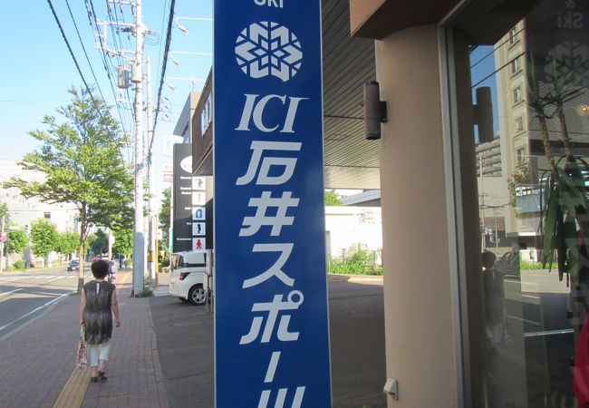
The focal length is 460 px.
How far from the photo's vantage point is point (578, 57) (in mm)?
2896

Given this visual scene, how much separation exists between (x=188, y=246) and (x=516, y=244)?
17057 mm

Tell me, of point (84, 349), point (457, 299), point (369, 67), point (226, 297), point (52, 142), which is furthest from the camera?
point (52, 142)

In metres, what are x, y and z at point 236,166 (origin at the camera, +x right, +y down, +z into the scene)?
(-0.34, -0.22, 2.72)

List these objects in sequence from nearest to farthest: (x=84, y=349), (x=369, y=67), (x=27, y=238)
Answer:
(x=84, y=349) < (x=369, y=67) < (x=27, y=238)

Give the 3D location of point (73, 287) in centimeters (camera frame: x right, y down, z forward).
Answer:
(-1228, 466, 2583)

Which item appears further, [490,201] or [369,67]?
[369,67]

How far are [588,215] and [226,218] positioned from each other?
2.13 metres

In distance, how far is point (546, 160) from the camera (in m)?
3.00

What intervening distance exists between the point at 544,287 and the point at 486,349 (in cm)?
66

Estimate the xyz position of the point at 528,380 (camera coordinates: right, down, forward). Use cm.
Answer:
(161, 121, 318)

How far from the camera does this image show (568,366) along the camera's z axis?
2871 mm

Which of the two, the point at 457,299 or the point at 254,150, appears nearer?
the point at 254,150

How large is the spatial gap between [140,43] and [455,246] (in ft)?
67.1

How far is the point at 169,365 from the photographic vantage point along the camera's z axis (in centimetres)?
732

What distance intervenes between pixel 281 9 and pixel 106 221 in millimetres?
20014

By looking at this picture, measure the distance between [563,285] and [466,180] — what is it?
97cm

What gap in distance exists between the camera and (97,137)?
66.1 feet

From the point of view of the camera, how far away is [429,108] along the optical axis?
3.43 m

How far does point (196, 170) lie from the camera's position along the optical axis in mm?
13758

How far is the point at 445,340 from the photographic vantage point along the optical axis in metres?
3.27

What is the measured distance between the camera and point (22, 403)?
18.2ft
